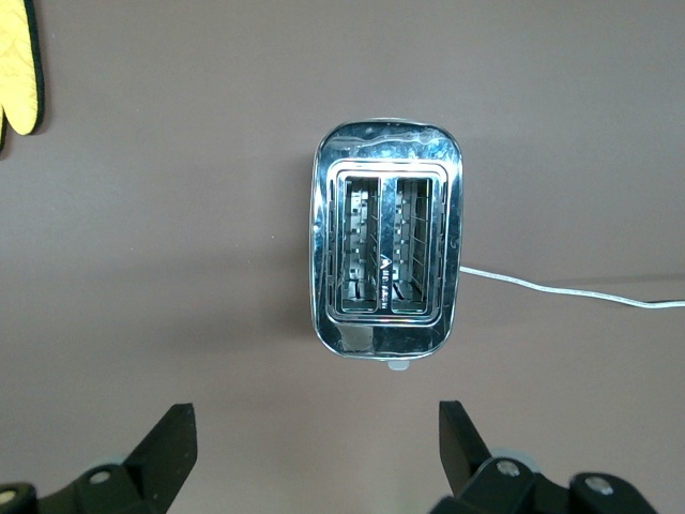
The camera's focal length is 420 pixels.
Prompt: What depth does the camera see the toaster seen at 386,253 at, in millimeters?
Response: approximately 422 mm

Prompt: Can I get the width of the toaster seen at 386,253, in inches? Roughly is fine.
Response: approximately 6 in

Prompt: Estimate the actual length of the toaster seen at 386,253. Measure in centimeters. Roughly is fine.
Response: approximately 25 cm

